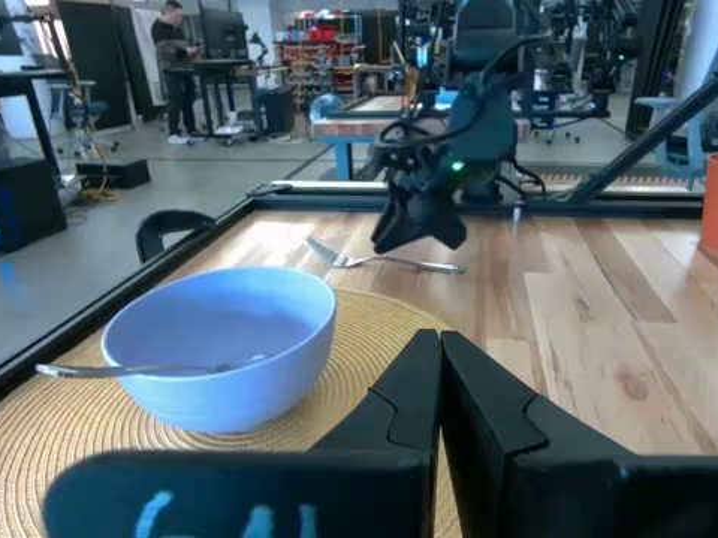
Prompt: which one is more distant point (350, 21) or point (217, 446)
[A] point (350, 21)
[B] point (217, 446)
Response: A

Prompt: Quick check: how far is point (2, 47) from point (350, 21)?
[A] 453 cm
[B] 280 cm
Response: B

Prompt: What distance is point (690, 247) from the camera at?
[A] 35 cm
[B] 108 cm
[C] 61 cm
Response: C

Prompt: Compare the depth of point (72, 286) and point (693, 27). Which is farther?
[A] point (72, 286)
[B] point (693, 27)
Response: B

